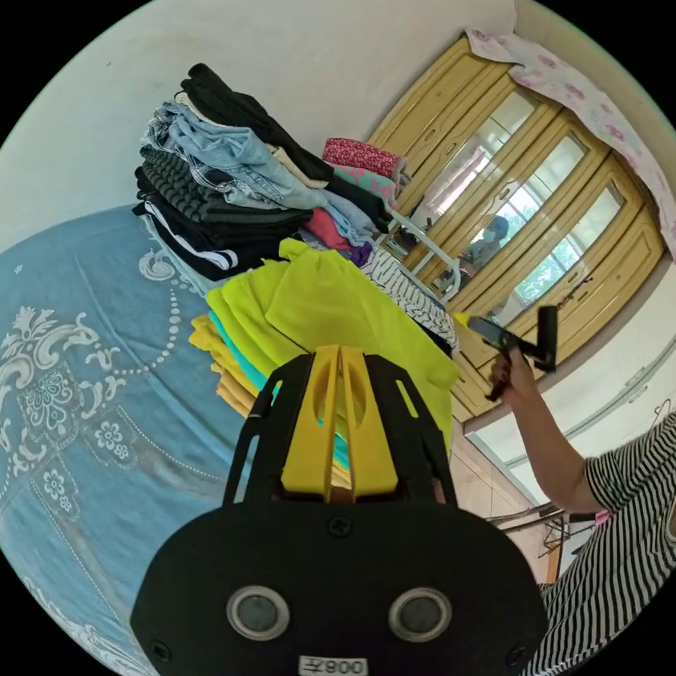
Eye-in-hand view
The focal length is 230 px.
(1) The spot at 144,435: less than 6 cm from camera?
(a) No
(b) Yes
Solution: a
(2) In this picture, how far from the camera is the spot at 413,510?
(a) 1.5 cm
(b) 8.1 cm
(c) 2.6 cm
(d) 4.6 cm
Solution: d
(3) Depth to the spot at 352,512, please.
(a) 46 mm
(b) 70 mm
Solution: a
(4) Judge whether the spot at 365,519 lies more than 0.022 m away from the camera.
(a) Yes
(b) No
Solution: a
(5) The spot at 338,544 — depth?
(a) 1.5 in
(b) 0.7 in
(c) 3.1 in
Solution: a
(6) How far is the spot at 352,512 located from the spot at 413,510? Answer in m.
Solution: 0.016 m.
